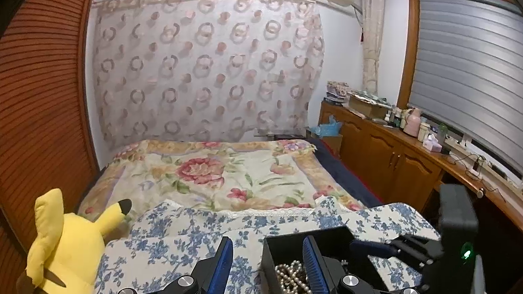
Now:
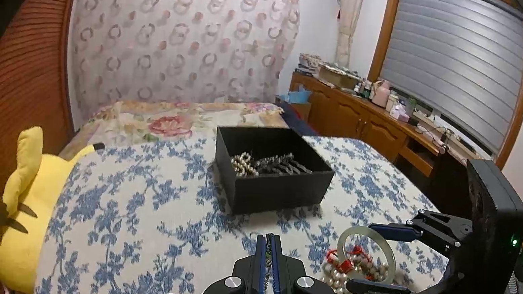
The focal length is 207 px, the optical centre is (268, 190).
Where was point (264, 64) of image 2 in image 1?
[292, 95]
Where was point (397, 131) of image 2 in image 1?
[431, 164]
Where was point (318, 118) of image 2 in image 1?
[350, 151]
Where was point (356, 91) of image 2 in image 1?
[387, 120]
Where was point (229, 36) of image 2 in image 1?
[254, 66]
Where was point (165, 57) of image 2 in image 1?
[190, 90]
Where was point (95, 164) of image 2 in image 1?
[125, 262]
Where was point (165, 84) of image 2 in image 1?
[192, 118]
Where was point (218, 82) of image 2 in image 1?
[246, 116]
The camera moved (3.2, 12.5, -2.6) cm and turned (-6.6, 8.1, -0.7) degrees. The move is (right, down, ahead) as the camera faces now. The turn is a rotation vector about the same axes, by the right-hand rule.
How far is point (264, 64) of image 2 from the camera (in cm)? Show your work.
Match in image 1: (292, 95)
Lens distortion: too large to triangulate
Depth ≈ 189.4 cm
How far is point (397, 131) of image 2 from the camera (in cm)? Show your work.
Match in image 1: (431, 164)
Lens distortion: too large to triangulate
Depth ≈ 119.9 cm
